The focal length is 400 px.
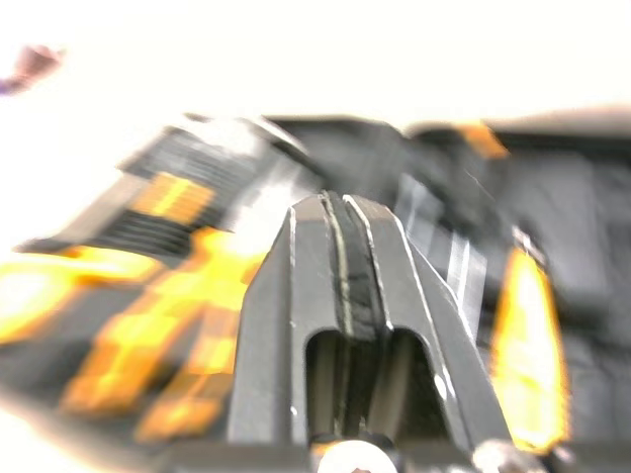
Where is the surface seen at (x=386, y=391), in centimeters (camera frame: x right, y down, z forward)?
(1.1, 2.4, 6.2)

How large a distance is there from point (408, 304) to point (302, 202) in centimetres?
3.1

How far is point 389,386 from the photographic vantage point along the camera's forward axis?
0.201 ft

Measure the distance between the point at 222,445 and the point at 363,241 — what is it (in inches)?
1.50

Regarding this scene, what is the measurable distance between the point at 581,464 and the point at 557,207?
16.6 cm

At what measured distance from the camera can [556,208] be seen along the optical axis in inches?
7.36

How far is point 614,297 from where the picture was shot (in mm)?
147

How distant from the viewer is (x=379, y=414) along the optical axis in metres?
0.06

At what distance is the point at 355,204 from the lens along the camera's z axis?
0.08 metres

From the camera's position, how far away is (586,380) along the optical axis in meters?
0.13

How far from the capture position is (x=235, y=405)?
5.7 centimetres

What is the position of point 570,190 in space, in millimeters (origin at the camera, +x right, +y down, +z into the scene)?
(126, -23, 194)

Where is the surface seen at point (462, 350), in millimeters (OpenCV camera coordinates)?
(21, 17, 58)

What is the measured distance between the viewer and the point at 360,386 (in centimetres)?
6.3

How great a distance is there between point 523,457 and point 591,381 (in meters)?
0.10

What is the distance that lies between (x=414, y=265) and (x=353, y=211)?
0.056 ft

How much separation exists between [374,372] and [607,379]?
114 millimetres

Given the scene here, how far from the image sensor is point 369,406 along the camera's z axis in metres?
0.07
